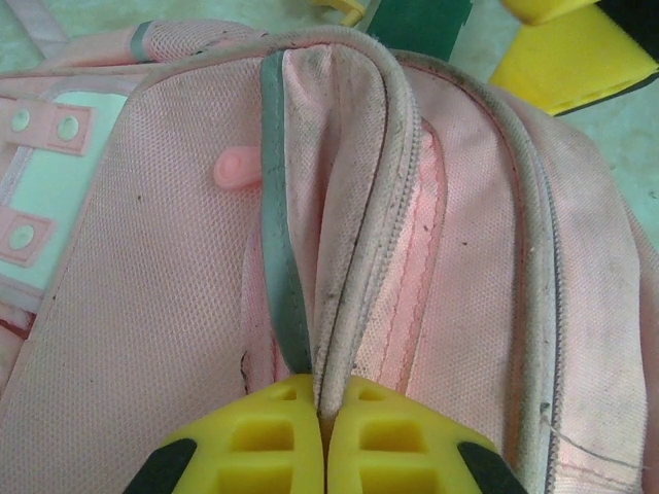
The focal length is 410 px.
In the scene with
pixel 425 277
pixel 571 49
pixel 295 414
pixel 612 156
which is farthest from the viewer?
pixel 612 156

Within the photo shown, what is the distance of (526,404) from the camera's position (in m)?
0.091

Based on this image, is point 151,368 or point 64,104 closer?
point 151,368

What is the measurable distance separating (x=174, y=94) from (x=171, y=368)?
0.320 ft

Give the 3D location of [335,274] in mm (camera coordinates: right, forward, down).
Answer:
(3, 85, 5)

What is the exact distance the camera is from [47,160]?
0.642 feet

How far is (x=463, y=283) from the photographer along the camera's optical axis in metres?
0.106

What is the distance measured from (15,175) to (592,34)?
0.268 metres

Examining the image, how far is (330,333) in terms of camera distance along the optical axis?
0.082 meters

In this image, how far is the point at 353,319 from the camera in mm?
82

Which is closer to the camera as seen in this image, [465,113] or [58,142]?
[465,113]

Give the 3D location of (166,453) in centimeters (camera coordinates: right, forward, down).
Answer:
(-2.4, 6.1, 3.1)

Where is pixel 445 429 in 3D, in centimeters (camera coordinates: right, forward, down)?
(2.1, 6.8, 3.0)

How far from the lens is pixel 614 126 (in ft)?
1.005

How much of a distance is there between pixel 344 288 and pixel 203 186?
2.86 inches

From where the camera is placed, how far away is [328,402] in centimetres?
7.6

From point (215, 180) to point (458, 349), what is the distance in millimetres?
89

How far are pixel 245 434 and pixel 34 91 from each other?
0.767 feet

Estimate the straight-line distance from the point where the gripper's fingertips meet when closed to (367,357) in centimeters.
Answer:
1.3

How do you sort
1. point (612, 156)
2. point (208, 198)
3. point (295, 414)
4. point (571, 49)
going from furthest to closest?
point (612, 156) → point (571, 49) → point (208, 198) → point (295, 414)

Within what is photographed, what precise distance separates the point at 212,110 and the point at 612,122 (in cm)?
31.4

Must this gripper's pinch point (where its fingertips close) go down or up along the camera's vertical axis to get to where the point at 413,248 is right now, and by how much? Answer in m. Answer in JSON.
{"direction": "up", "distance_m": 0.035}

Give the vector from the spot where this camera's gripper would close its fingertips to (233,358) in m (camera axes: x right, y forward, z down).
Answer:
(-0.027, 0.024, -0.003)

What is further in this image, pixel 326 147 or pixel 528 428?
pixel 326 147

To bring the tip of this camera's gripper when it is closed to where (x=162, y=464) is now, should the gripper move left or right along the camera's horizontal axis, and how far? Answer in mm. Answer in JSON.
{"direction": "left", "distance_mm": 24}

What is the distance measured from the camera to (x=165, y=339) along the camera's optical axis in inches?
4.86

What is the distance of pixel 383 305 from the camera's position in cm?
10.1
